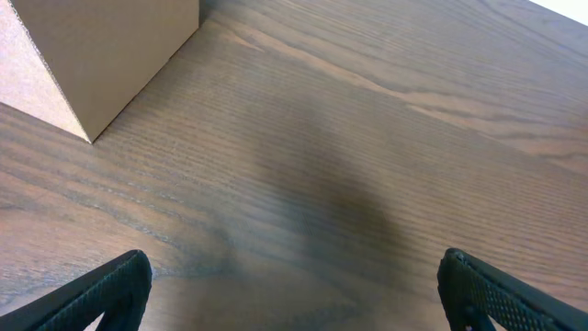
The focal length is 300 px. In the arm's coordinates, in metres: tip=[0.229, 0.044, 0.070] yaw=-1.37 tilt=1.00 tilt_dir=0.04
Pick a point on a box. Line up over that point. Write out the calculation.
Box: pixel (86, 49)
Going straight down, the gripper lands at: (253, 304)
Error right in the picture ≈ -0.103 m
Error up in the picture ≈ 0.108 m
Picture right, in the arm's axes = (cos(yaw), sin(yaw)) = (cos(-1.37), sin(-1.37)) = (0.199, -0.980)
Picture up, in the arm's axes = (-sin(yaw), cos(yaw)) = (0.980, 0.199)
Move = error right × picture right + error up × picture up = -0.103 × (0.199, -0.980) + 0.108 × (0.980, 0.199) = (0.085, 0.122) m
Goal = tip + move = (0.229, 0.044) + (0.085, 0.122) = (0.314, 0.166) m
Distance to move = √(0.085² + 0.122²) = 0.149 m
Lined up already (within 0.02 m)? 0.149 ≥ 0.02, so no
